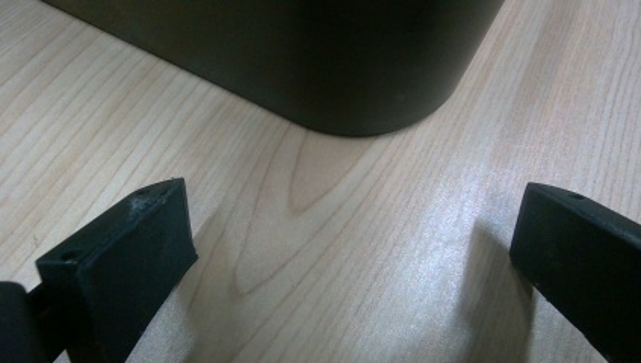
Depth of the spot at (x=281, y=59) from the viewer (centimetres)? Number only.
8.9
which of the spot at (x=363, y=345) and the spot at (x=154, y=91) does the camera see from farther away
spot at (x=154, y=91)
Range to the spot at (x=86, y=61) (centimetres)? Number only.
12.5
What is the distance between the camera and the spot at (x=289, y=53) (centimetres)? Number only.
8.5
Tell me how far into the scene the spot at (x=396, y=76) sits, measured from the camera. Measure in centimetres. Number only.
8.6
